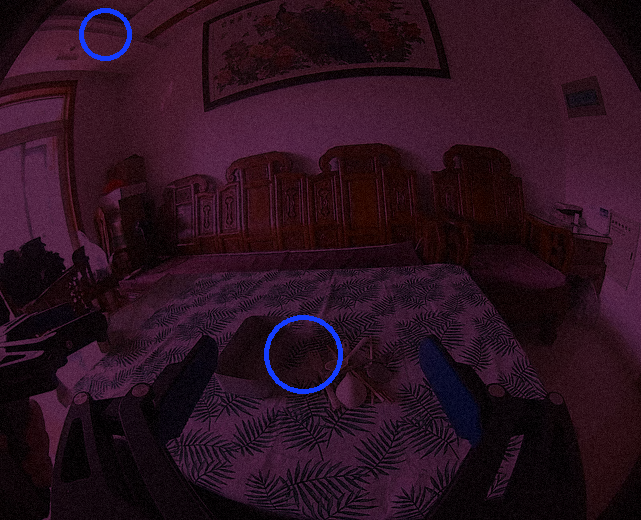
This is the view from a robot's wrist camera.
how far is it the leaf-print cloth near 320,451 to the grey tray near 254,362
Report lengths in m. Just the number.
0.27
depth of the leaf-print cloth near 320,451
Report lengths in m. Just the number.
0.30
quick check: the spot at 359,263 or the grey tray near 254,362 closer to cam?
grey tray near 254,362
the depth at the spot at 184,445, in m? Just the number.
0.30
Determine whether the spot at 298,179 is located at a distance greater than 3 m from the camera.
no
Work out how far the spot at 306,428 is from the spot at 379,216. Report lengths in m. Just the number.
1.35
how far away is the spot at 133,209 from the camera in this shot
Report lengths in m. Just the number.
1.68
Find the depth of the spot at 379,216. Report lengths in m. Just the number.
1.49
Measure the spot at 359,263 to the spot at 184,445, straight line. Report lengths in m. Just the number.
1.13
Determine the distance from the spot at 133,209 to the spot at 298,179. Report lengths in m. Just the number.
1.50
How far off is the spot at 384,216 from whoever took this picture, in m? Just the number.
1.48
